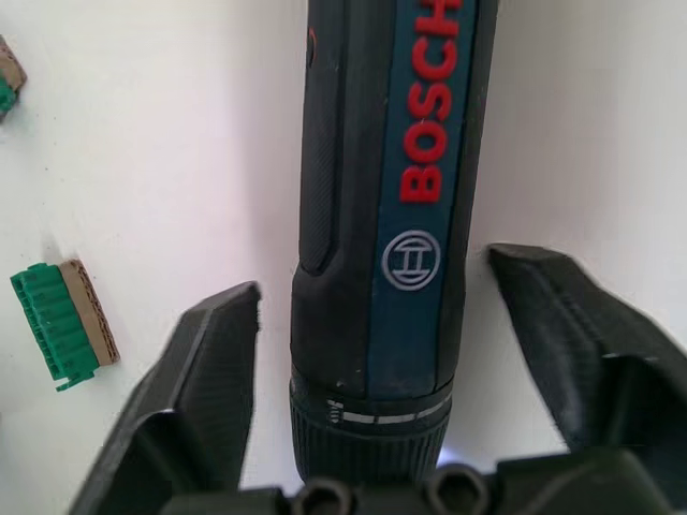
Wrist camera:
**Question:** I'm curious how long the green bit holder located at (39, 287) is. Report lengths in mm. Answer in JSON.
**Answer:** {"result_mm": 48}

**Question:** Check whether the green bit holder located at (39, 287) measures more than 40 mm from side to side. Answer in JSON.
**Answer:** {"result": false}

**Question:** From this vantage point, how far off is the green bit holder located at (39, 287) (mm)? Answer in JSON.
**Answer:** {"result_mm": 156}

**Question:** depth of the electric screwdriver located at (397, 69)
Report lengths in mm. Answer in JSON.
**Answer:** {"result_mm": 67}

